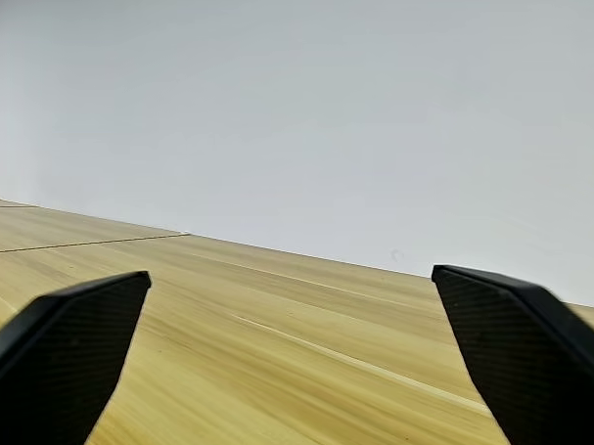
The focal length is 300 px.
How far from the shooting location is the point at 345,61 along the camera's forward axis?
2.180 feet

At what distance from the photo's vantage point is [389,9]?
60.1 cm

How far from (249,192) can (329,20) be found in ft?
1.448

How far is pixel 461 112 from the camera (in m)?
0.568

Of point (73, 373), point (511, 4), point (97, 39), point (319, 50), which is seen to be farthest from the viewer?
point (97, 39)

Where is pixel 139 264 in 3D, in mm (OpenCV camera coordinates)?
(-344, 93, 651)

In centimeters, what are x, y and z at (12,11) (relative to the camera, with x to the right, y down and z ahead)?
(-104.7, -77.8, 110.4)

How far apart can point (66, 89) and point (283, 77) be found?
83.0cm

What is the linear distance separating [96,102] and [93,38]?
0.616ft

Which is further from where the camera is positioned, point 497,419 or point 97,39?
point 97,39

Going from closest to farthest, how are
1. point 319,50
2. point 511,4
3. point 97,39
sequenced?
1. point 511,4
2. point 319,50
3. point 97,39

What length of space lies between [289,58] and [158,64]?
0.417 meters

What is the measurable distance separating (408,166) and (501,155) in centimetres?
16.3

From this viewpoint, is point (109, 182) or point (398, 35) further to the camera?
point (109, 182)

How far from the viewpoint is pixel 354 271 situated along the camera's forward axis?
2.243 feet

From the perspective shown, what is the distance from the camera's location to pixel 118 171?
1023mm

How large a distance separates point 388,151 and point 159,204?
0.732 m

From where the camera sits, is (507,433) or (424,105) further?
(424,105)

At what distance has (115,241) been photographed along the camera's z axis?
2.733ft

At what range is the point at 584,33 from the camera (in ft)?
1.566

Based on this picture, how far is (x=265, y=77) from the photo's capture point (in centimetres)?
76.6

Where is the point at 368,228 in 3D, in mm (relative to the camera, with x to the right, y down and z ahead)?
(170, 15, 705)

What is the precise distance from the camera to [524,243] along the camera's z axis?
0.556m
